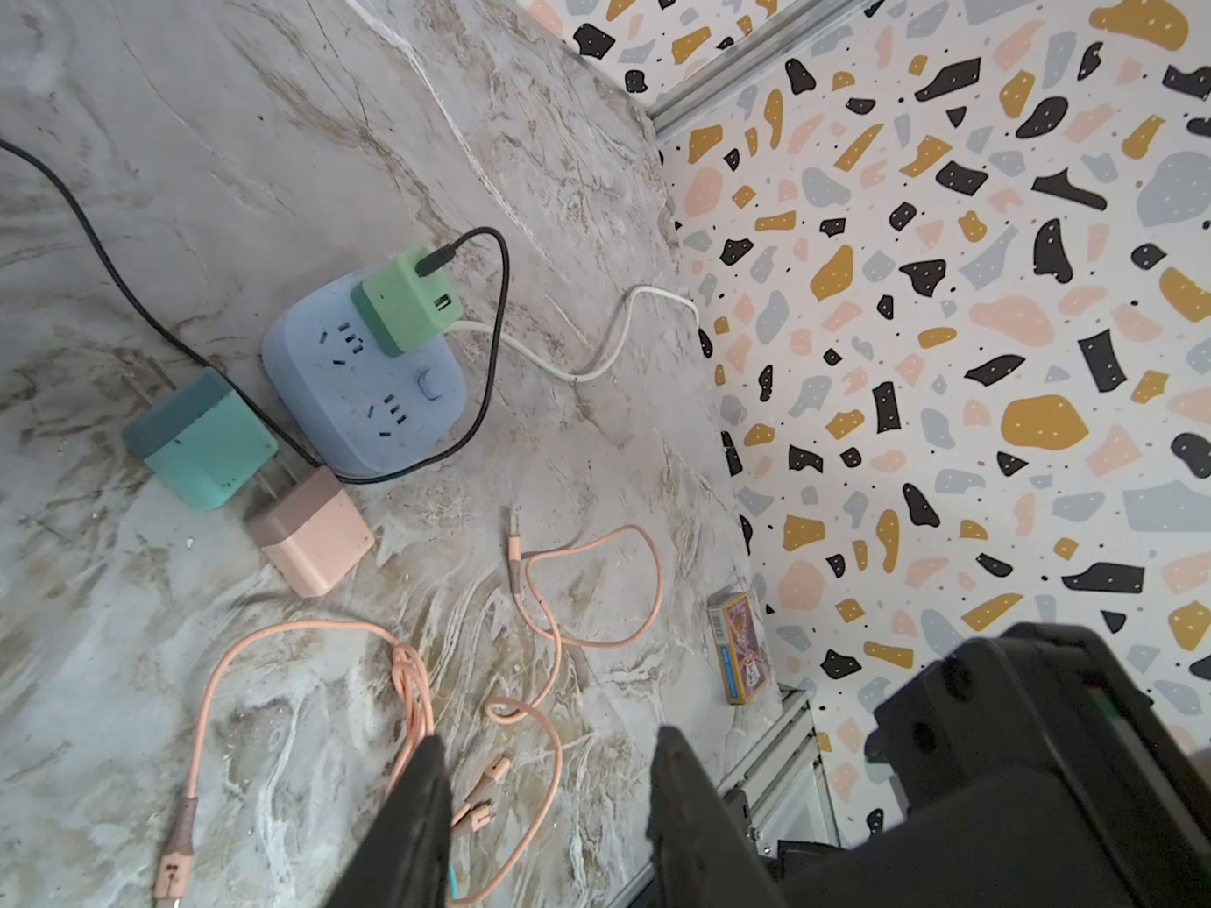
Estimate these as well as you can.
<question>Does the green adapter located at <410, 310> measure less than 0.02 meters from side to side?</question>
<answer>no</answer>
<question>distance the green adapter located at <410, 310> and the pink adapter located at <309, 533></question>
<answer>0.111 meters</answer>
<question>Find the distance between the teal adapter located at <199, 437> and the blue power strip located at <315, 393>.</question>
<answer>0.056 meters</answer>
